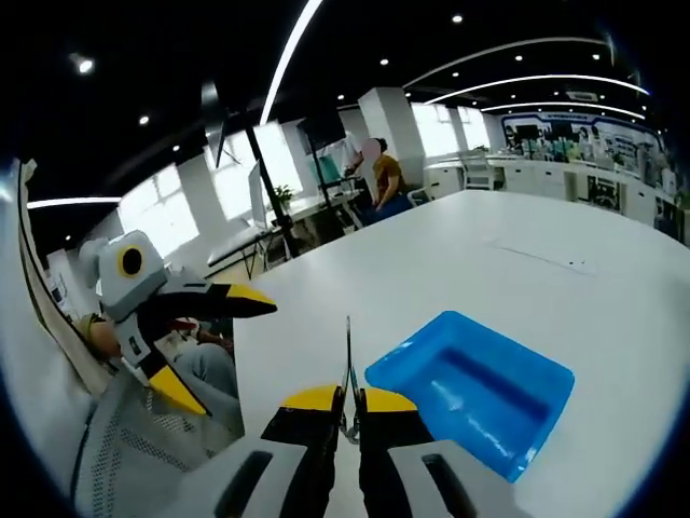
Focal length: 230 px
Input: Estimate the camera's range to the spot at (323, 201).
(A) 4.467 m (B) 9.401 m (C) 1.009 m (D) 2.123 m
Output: (D) 2.123 m
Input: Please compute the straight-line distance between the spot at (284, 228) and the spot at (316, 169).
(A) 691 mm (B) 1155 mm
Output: (B) 1155 mm
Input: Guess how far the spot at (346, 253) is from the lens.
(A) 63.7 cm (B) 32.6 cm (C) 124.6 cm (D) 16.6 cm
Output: (A) 63.7 cm
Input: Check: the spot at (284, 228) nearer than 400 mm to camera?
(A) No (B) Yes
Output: (A) No
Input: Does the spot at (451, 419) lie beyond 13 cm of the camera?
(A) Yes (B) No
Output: (A) Yes
